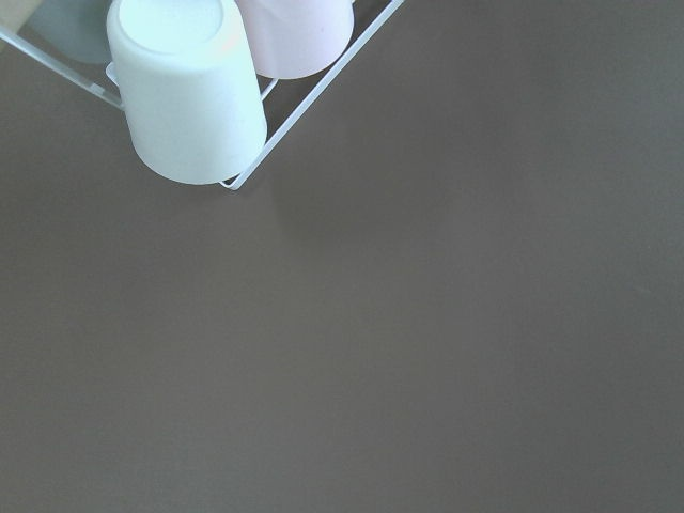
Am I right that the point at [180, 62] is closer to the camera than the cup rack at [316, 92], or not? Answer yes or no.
yes
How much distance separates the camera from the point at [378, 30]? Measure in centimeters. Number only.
35.3
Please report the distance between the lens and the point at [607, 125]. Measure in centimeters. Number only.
33.5
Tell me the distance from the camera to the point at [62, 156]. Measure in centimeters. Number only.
37.9
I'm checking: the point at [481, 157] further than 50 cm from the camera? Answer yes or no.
no
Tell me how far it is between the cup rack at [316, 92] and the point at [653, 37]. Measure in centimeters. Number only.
23.0
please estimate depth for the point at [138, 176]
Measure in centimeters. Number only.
37.2
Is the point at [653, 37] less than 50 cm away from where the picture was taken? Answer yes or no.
yes
